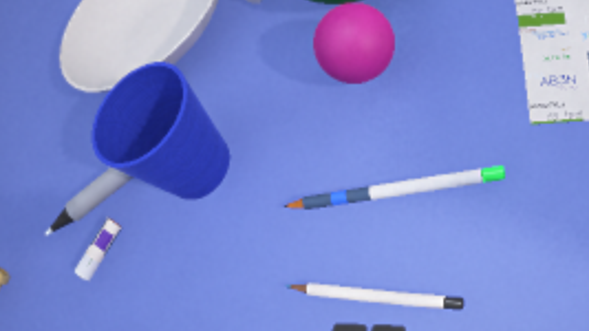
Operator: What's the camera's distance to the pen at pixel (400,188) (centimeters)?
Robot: 34.0 cm
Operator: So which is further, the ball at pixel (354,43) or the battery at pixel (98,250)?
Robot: the battery
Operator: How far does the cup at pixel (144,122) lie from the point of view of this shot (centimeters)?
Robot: 40.3 cm
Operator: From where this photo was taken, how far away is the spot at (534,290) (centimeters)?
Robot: 28.8 cm
